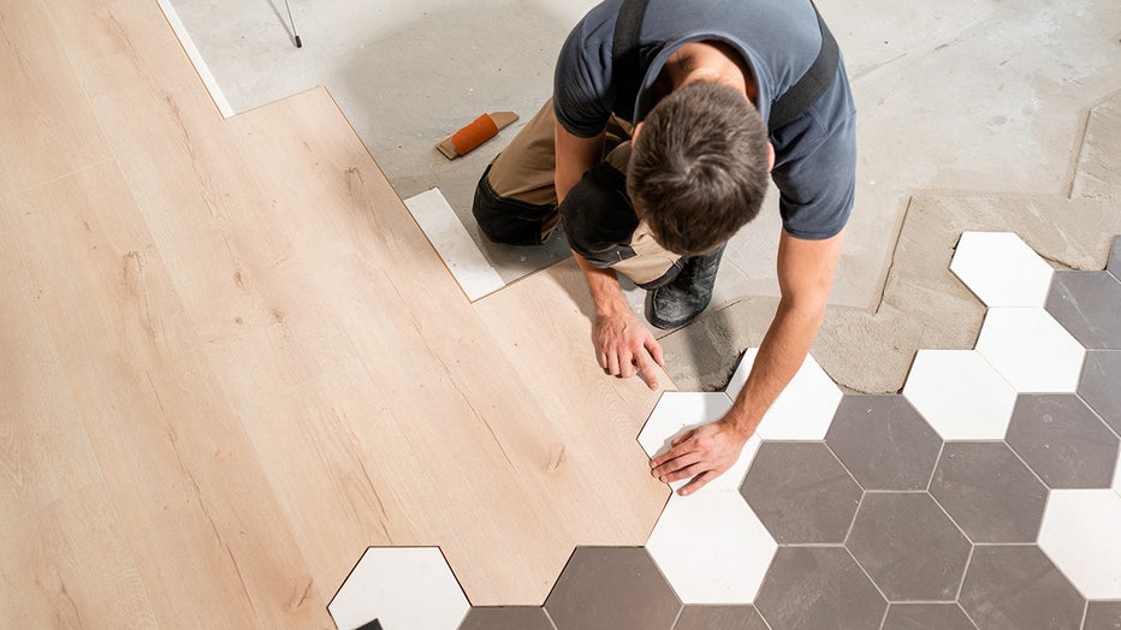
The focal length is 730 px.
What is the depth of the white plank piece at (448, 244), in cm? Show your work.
Endpoints: (420, 193), (489, 295)
Real size ~ 27.9 cm
Size in pixels = sqrt((489 - 420)**2 + (295 - 193)**2) = 123 px
Distance = focal length * real size / size in pixels = 730 * 27.9 / 123 = 165.6 cm
